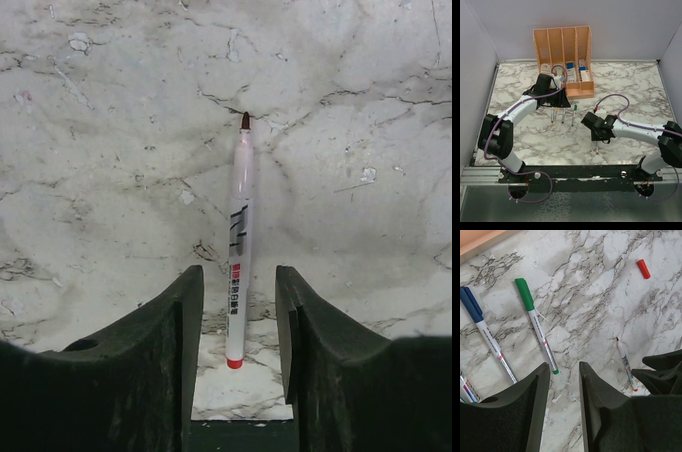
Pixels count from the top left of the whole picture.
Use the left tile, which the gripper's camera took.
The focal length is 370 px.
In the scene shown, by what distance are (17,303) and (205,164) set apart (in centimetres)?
12.6

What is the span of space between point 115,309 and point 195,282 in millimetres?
93

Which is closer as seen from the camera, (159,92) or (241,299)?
(159,92)

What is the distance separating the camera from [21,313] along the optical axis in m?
0.204

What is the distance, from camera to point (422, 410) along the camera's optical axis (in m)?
0.030

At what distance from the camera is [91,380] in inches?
1.88

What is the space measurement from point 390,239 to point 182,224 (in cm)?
10.1

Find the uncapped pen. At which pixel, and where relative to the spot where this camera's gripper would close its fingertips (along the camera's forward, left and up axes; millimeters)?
(239, 202), offset (19, 0, 29)

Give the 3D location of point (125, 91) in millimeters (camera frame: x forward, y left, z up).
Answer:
(153, 40, 55)

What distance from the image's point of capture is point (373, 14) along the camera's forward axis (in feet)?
0.446

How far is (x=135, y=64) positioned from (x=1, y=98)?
5.7cm

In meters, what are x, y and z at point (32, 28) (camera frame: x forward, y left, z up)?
(0.145, 0.073, 0.074)

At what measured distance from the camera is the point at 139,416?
2.58 inches

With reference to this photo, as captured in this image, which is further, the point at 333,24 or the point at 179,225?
the point at 179,225

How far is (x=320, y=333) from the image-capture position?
0.078 metres

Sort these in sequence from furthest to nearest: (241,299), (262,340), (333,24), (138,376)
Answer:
(262,340) > (241,299) > (333,24) > (138,376)

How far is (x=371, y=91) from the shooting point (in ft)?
0.484

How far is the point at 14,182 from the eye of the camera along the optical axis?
0.172m
